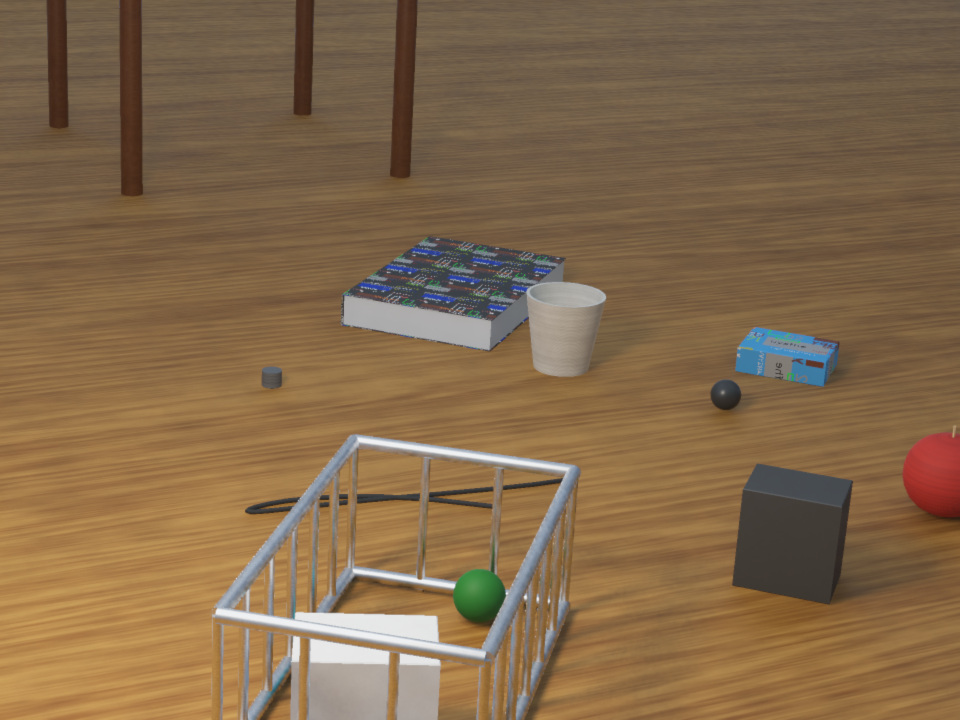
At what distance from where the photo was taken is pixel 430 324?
201.9 cm

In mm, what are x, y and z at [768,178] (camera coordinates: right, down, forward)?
(414, -260, 2755)

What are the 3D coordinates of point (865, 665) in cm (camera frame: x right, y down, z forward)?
(28.3, 22.4, 141.0)

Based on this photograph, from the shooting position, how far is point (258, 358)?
1945 mm

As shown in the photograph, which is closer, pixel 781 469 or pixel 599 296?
pixel 781 469

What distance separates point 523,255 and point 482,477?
1.856 feet

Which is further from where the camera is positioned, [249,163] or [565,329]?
[249,163]

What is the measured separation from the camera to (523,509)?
163.6 cm

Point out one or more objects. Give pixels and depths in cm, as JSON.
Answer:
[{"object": "book", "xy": [450, 293], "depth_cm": 206.5}, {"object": "cup", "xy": [563, 326], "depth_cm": 191.7}]

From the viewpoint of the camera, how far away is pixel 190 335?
199.8 centimetres

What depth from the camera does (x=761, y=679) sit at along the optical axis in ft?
4.534

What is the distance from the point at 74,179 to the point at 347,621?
1.426 meters

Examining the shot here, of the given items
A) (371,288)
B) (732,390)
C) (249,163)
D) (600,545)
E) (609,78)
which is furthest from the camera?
(609,78)

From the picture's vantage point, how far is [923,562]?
5.187 feet

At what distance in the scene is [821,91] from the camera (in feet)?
11.001

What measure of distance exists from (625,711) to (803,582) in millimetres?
239

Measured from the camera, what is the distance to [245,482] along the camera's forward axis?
1656 millimetres

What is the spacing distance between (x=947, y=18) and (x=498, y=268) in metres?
2.322
